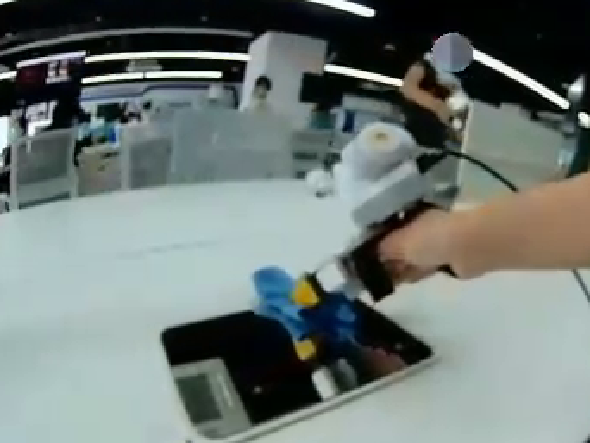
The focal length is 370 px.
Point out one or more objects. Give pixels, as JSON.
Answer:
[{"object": "rectangular mirror", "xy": [266, 371]}, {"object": "white table", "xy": [38, 336]}]

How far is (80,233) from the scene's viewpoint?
671 millimetres

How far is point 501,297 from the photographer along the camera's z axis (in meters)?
0.449

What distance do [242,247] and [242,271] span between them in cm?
10.5

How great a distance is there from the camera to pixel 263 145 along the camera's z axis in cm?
134.0

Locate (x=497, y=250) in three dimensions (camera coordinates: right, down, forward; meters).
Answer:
(0.139, 0.017, 0.226)

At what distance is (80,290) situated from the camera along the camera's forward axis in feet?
1.407

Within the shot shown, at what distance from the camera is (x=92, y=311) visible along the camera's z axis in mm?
380

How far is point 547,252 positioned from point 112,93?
6831mm

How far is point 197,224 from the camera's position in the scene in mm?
720

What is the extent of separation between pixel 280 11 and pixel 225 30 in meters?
0.946

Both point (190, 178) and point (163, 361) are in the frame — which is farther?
point (190, 178)

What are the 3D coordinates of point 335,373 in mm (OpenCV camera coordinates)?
(31, 125, 284)

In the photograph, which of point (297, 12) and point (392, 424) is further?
point (297, 12)

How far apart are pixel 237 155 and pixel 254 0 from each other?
15.032ft

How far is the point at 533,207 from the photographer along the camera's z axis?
202 mm

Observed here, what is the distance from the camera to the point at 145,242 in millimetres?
613

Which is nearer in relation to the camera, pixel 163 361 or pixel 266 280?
pixel 163 361
